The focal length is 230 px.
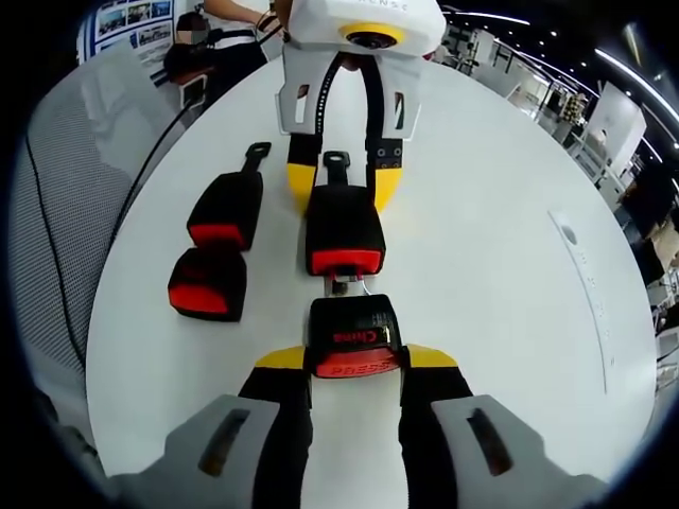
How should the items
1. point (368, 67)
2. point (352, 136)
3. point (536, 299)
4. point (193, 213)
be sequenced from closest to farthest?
1. point (368, 67)
2. point (193, 213)
3. point (536, 299)
4. point (352, 136)

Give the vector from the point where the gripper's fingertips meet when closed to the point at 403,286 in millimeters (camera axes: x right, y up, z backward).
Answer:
(37, 39, -36)

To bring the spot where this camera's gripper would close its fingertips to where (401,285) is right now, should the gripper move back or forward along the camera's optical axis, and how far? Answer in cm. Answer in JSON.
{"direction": "forward", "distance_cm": 3.6}

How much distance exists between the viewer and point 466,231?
0.201 m

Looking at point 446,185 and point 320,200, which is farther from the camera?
point 446,185

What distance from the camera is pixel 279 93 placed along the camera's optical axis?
4.48 inches

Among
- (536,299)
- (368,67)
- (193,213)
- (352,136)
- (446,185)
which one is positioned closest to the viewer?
(368,67)

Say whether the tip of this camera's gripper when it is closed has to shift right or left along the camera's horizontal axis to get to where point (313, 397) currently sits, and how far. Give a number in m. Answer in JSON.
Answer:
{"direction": "left", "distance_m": 0.024}

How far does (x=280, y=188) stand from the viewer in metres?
0.206

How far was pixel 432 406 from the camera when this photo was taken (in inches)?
2.38

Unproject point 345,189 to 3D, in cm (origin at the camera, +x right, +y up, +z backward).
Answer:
(-0.2, 5.2, -17.1)

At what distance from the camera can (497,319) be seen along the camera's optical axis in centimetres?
15.1

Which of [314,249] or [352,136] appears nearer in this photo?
[314,249]

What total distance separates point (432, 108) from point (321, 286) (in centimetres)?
43.3

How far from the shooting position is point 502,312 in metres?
0.155

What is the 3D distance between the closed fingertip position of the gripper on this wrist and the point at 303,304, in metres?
0.049

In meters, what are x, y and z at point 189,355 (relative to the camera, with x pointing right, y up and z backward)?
(-0.107, -0.067, -0.114)

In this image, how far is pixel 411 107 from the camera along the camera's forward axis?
129 mm

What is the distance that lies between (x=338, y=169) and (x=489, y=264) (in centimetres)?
17.2

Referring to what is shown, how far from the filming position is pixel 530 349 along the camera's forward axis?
136 mm

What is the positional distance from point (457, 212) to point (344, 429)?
21.8 cm

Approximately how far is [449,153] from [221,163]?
30.4cm

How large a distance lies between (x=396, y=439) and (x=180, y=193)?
0.298m

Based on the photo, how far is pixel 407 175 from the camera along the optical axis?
235mm

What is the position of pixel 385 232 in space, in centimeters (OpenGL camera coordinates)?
(3.2, 2.0, -18.8)

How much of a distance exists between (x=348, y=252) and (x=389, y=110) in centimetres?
10.0

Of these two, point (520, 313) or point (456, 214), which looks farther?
point (456, 214)
